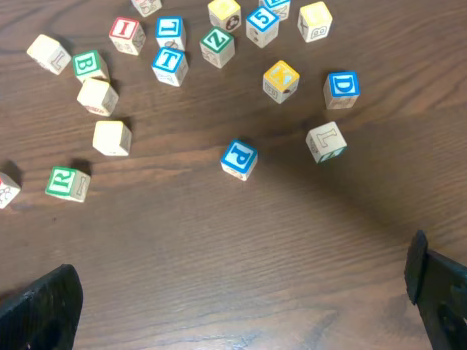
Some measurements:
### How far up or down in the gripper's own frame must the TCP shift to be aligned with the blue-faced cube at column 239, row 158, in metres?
Down by 0.059 m.

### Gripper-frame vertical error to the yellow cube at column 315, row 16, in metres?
Up by 0.076 m.

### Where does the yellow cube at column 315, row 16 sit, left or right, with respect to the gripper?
Right.

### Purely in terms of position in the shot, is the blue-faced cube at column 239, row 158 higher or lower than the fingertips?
Higher.

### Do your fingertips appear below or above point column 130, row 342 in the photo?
Above.

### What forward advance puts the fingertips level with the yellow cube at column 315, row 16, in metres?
About 0.356 m.

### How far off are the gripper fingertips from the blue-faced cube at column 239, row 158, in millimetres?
About 246 mm.

